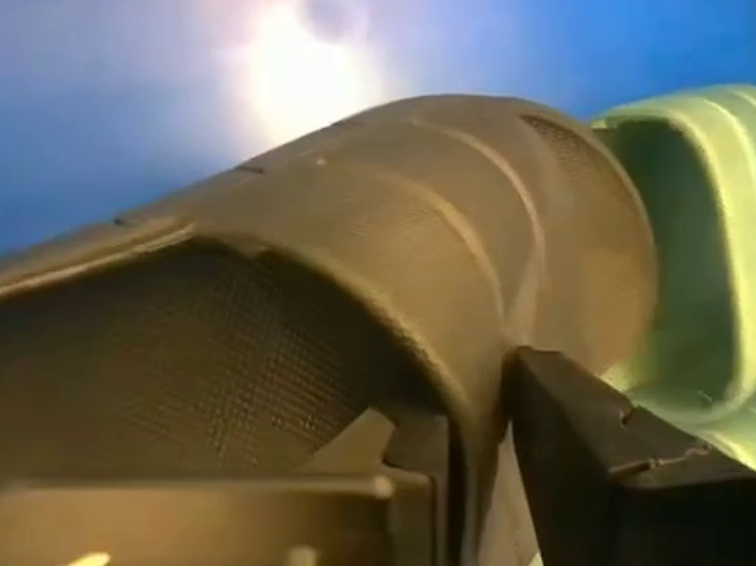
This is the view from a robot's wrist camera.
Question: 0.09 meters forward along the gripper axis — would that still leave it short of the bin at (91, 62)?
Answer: no

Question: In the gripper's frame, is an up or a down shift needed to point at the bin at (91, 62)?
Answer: up

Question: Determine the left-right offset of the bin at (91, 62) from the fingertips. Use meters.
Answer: left by 0.10

